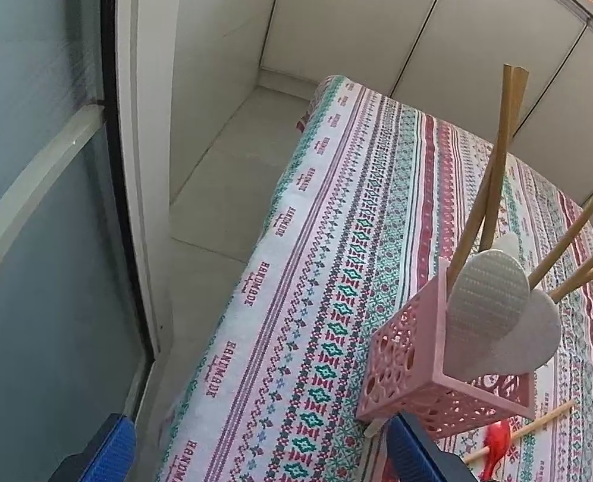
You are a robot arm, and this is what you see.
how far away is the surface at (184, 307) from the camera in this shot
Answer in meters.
Depth: 0.596 m.
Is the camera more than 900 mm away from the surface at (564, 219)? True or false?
False
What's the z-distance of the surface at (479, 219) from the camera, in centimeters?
Close to 17.9 cm.
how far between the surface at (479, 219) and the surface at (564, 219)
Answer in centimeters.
About 53.5 cm apart.
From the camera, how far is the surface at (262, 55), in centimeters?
It's 103.0 cm away.
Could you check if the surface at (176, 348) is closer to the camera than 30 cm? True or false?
False
